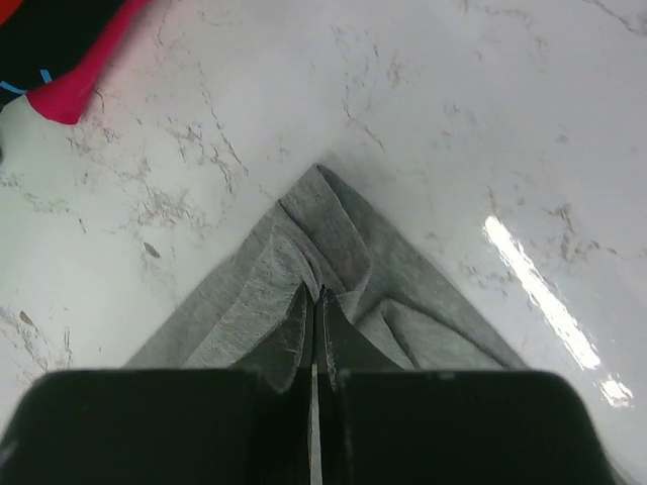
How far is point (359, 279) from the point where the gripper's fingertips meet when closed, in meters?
0.047

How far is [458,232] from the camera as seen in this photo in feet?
0.593

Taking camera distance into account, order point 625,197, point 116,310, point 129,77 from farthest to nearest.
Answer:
1. point 116,310
2. point 129,77
3. point 625,197

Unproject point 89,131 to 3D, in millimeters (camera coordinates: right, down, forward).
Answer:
(-141, -68, 238)

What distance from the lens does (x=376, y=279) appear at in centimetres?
19.2

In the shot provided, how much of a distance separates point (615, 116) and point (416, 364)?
13.3cm

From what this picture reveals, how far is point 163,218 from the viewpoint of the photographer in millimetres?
230

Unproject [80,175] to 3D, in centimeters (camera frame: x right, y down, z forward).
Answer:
(-15.1, -4.3, 24.5)

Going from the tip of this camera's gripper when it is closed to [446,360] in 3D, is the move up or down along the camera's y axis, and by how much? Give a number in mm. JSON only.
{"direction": "down", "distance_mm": 34}

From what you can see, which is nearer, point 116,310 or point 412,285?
point 412,285

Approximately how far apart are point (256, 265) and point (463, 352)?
11.2cm

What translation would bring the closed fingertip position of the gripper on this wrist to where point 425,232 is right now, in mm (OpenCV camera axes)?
(50, -26, 36)

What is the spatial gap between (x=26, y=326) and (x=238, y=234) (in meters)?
0.190

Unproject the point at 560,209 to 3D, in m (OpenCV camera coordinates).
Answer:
(0.102, -0.014, 0.167)

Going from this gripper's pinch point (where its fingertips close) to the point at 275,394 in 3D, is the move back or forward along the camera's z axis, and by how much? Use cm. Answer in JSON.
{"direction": "back", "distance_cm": 10.7}

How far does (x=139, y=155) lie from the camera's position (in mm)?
229

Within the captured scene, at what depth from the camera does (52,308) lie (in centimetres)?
27.0

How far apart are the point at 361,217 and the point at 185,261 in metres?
0.108

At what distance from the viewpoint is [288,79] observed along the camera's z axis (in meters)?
0.195

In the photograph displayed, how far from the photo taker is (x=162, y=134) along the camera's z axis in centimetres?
22.2

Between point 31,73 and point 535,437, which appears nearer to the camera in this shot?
point 535,437

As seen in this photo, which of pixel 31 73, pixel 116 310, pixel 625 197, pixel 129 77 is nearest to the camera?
pixel 625 197

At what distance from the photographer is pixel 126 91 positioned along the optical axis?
8.88 inches

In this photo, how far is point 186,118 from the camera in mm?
216

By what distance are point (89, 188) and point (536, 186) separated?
24.9 centimetres

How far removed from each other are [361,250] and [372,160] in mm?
43
